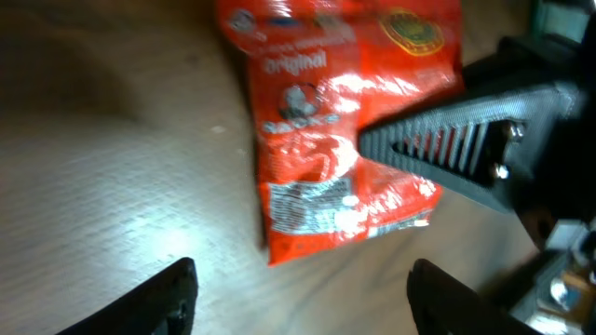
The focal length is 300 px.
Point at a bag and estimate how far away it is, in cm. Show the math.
Location: (350, 59)
Opposite edges: (256, 130), (460, 88)
Size in pixels = √((460 - 256)² + (130 - 88)²) = 208 px
Actual size ≈ 9.3 cm
Distance from the camera = focal length × actual size / size in pixels = 300 × 9.3 / 208 = 13.4 cm
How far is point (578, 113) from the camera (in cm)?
11.4
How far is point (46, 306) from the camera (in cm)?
13.9
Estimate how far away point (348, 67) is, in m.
0.130
